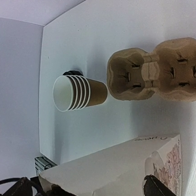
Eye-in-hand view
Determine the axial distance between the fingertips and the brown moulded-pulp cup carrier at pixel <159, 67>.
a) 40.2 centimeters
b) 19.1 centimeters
b
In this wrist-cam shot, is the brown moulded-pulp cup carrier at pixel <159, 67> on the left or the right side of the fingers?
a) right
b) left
a
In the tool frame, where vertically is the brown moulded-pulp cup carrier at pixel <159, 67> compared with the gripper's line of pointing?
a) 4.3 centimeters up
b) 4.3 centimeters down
a
